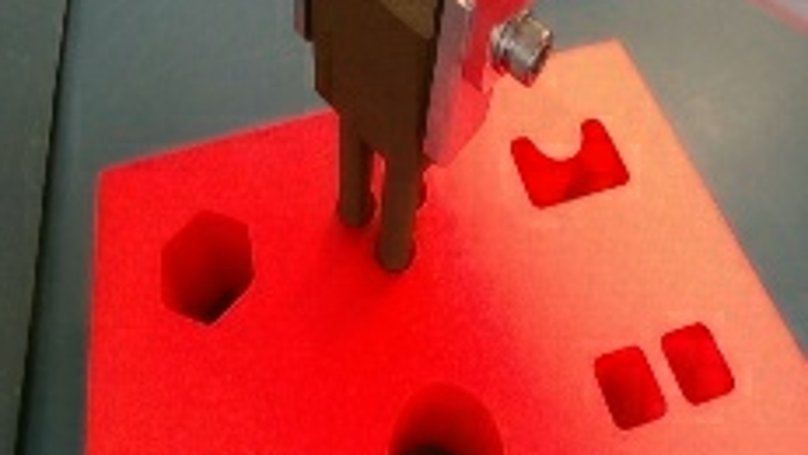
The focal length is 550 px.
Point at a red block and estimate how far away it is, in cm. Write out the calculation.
Pixel: (641, 407)
Edge pixels: (92, 332), (788, 332)
Size in pixels = 788 - 92 = 696 px
True size ~ 23.7 cm
Distance from the camera = focal length * true size / size in pixels = 550 * 23.7 / 696 = 18.7 cm
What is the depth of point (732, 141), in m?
0.284
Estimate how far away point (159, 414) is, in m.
0.176
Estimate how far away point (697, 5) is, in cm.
33.2
